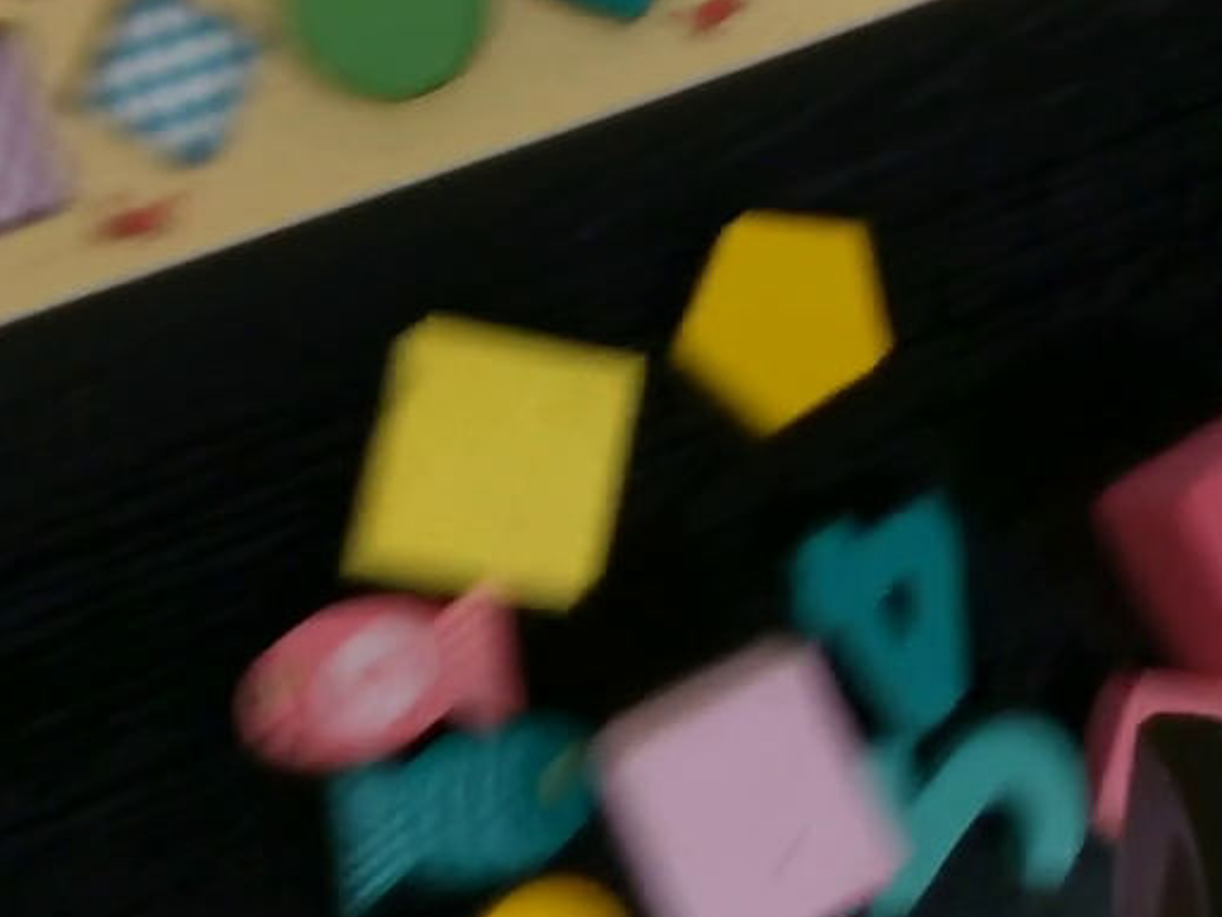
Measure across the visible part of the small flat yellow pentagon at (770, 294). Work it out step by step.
Real size ≈ 3.5 cm
Edges: (725, 226), (836, 393)
Size in the image = √((836 - 725)² + (393 - 226)²) = 201 px
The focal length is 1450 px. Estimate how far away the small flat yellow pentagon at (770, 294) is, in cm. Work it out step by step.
Distance from the camera = focal length × real size / size in the image = 1450 × 3.5 / 201 = 25.2 cm
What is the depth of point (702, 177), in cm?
26.1
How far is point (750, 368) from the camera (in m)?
0.25
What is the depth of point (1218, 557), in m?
0.24
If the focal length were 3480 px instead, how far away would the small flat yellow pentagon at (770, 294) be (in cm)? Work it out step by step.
Distance from the camera = focal length × real size / size in the image = 3480 × 3.5 / 201 = 60.6 cm
